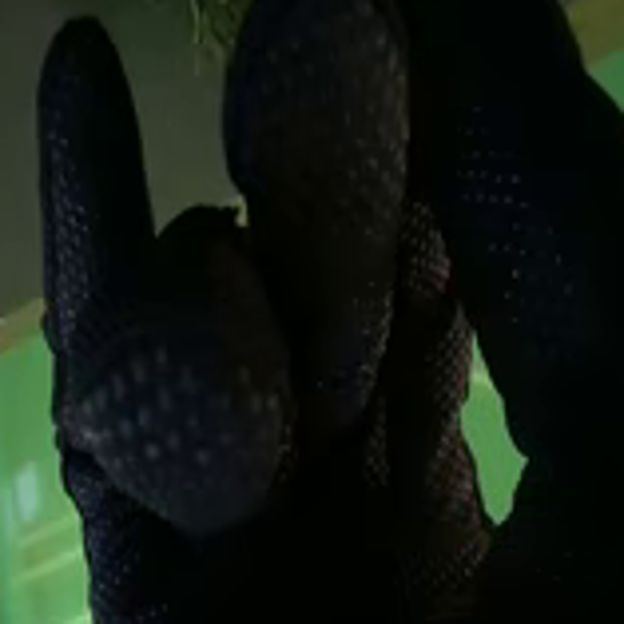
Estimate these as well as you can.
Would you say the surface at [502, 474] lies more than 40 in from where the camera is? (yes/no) no
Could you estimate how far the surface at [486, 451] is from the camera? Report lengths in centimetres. 84.2 cm, roughly.
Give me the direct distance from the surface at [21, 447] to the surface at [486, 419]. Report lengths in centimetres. I get 86.0 cm.
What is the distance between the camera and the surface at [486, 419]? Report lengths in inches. 33.3 in, roughly.
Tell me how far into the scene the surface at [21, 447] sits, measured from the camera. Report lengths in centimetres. Depth: 78.1 cm.
